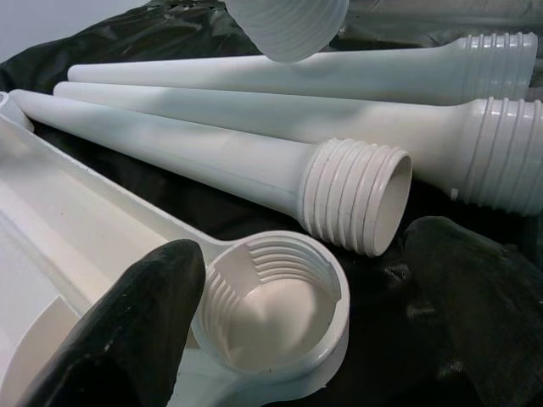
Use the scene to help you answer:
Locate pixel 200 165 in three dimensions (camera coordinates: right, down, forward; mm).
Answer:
(-38, -20, 178)

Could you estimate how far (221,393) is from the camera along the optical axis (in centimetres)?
9.5

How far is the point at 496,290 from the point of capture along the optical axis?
6.5 centimetres

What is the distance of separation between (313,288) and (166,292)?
0.073 m

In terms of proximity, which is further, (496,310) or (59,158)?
(59,158)

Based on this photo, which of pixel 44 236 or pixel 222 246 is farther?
pixel 44 236

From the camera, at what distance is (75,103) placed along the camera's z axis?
0.886 feet

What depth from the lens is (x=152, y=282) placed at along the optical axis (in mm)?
72

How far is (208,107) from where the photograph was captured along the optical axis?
0.701 ft

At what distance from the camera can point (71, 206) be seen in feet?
0.636

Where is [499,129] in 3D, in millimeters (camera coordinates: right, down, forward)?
(77, -26, 117)

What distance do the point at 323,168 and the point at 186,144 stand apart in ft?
0.283

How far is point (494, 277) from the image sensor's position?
2.62 inches

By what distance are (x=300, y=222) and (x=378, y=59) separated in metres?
0.101

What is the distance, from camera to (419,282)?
96 mm

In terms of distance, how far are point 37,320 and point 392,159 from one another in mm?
142

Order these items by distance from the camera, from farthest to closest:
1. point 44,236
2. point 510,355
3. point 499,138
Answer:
point 44,236, point 499,138, point 510,355

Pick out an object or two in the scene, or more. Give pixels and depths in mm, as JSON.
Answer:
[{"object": "threaded socket", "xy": [276, 309], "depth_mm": 133}]
